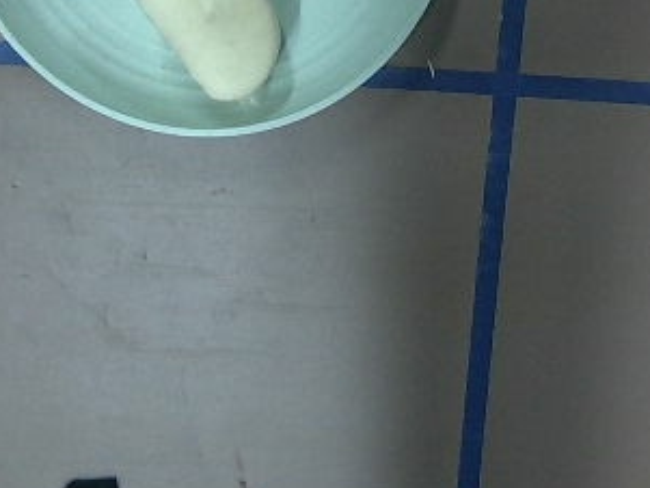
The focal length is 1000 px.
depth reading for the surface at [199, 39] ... 38.1 centimetres
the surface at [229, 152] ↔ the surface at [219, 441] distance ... 13.6 centimetres
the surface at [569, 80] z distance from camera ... 42.5 centimetres
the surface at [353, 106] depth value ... 43.0 centimetres
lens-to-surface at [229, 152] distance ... 43.6 centimetres
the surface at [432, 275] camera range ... 45.0 centimetres
